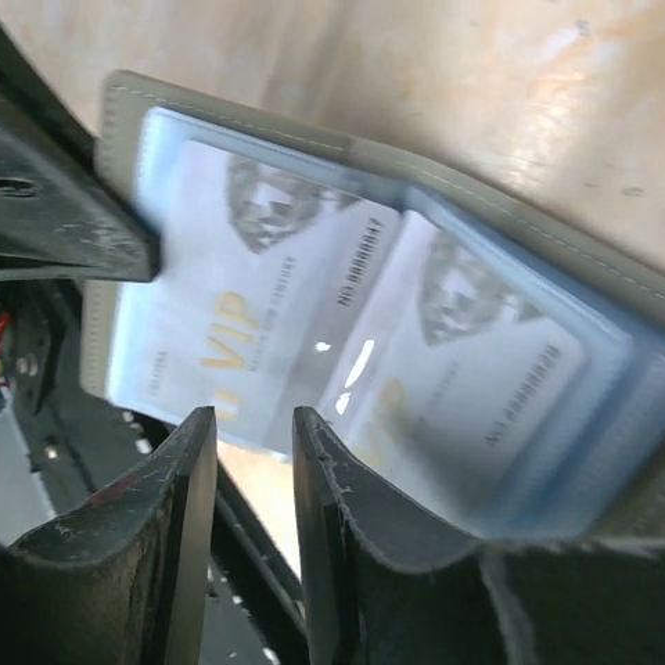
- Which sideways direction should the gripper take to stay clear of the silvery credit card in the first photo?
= left
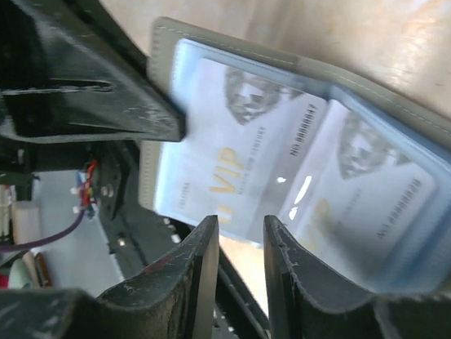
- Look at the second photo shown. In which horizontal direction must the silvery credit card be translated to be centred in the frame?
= left
